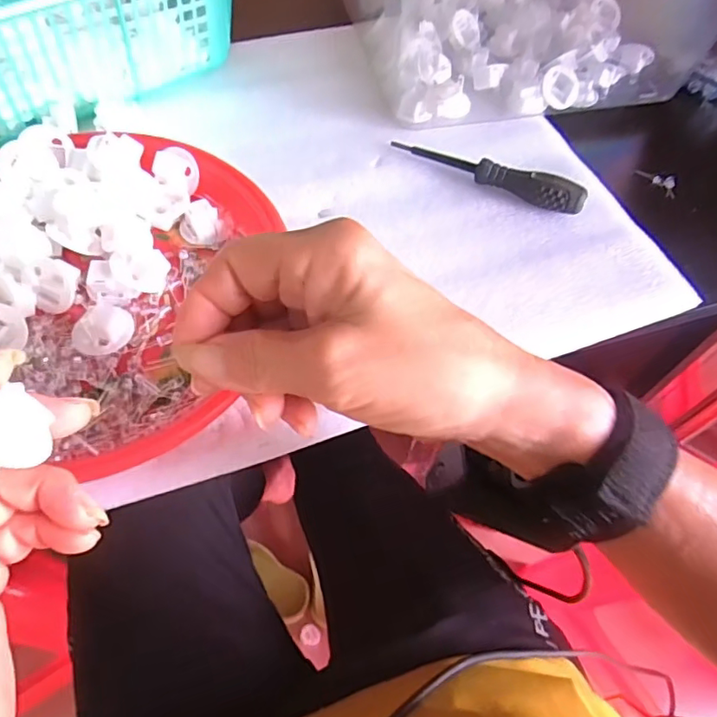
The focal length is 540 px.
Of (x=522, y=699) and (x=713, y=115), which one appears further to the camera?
(x=713, y=115)

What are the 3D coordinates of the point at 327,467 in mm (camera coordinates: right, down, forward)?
(-30, 105, 528)

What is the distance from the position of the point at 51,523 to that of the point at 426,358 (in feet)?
0.494

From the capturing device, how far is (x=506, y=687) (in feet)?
1.077

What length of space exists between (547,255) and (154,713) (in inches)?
16.53

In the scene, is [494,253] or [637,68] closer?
[494,253]

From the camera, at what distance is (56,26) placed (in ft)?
1.131

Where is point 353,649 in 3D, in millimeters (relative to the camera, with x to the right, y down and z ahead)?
(-4, 237, 443)

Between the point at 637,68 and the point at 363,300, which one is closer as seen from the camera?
the point at 363,300

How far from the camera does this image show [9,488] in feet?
0.649

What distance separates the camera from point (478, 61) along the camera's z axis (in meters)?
0.470

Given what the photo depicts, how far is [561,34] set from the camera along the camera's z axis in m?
0.490

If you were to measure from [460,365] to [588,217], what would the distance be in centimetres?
27.5

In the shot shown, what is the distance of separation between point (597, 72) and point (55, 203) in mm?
431

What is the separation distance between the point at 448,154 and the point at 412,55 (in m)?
0.098

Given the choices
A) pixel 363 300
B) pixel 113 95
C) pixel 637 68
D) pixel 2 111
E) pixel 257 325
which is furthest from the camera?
pixel 637 68

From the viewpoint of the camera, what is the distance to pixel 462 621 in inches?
16.07

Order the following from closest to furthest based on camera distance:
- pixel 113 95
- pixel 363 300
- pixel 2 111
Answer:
pixel 363 300, pixel 2 111, pixel 113 95

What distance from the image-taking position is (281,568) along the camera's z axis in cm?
96.0

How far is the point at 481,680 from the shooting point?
0.331 metres

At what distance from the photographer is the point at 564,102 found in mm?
453

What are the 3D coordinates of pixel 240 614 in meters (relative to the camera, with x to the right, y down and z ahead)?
(-0.094, 0.204, 0.433)

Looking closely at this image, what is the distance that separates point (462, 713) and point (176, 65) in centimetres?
48.7
